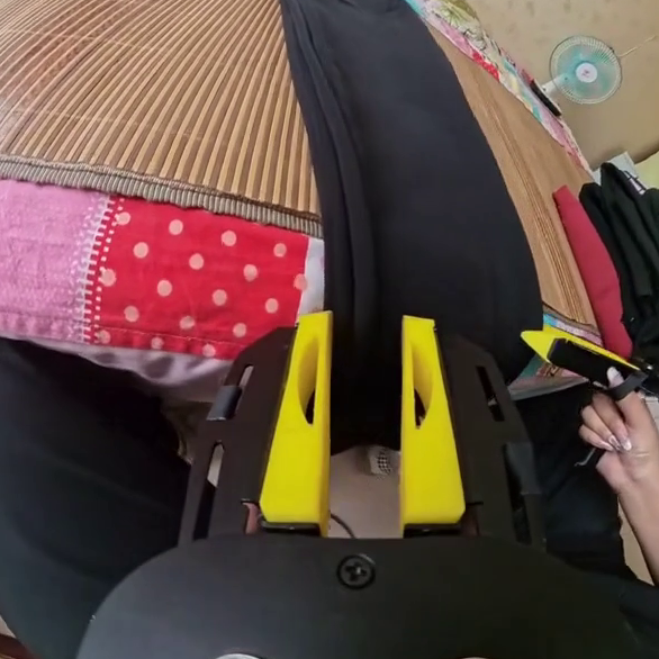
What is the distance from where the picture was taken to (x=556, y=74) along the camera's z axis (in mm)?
1159

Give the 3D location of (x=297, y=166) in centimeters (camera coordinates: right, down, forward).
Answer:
(-2.8, -12.7, 23.3)

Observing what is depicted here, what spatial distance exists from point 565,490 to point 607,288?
43.8cm

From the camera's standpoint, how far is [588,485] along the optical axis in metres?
0.41

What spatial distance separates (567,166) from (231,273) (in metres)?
1.34

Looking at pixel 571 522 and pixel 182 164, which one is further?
pixel 571 522

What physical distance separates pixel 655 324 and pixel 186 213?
773mm

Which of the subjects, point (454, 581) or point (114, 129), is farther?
point (114, 129)

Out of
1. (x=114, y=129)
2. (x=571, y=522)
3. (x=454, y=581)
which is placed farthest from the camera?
(x=571, y=522)

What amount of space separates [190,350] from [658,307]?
2.523 ft

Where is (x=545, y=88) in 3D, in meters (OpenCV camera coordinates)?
(1.258, -1.481, 1.292)

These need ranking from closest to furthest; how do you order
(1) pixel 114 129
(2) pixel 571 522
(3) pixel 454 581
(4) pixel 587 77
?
1. (3) pixel 454 581
2. (1) pixel 114 129
3. (2) pixel 571 522
4. (4) pixel 587 77

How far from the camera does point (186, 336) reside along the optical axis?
7.70 inches

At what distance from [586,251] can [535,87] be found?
1537 millimetres

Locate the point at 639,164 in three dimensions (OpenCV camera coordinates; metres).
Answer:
(2.629, -1.456, 1.664)

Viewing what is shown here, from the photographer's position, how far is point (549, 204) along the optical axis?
0.60 m

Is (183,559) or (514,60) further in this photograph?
(514,60)

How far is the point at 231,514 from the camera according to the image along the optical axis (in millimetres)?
63

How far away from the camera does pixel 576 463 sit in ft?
1.43

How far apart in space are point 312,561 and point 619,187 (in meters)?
0.89

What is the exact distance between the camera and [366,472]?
985 mm

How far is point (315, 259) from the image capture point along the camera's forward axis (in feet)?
0.72

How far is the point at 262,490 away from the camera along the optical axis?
67 millimetres
